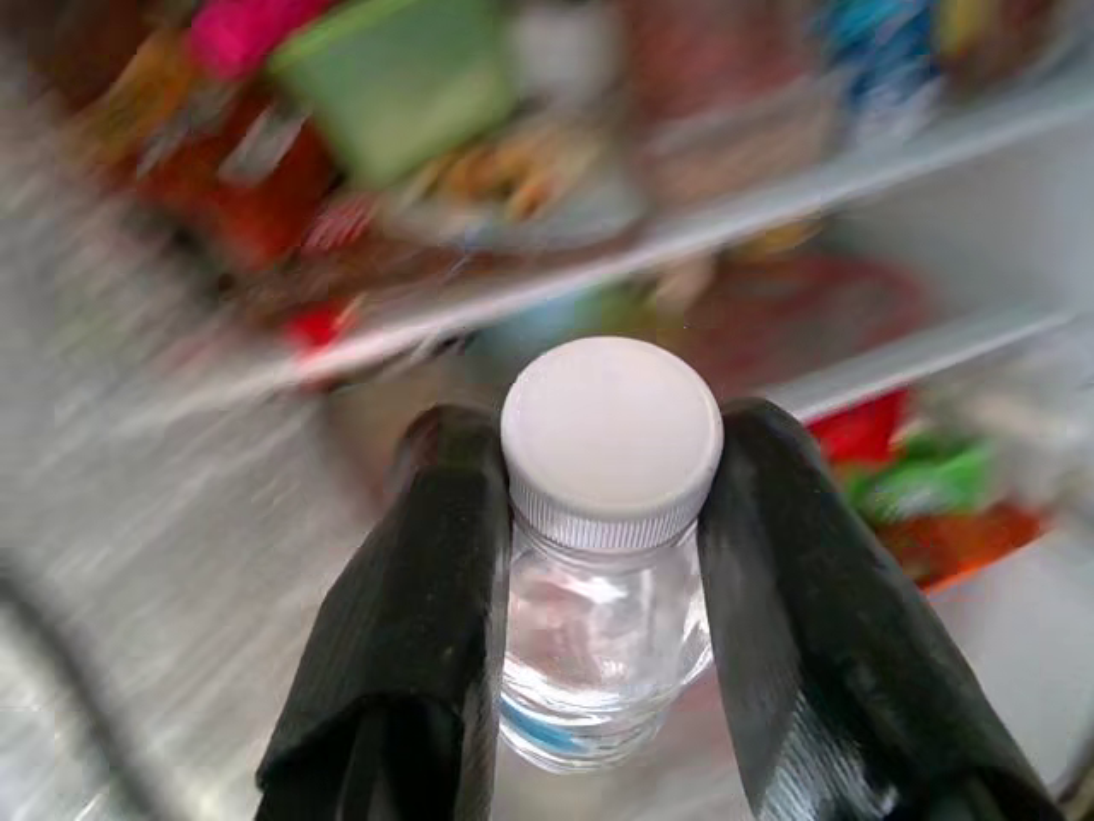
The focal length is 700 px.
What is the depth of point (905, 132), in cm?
37.9
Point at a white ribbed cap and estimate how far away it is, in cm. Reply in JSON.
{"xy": [609, 419], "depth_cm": 8.8}
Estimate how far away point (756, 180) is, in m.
0.360
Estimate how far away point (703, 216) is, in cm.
35.8
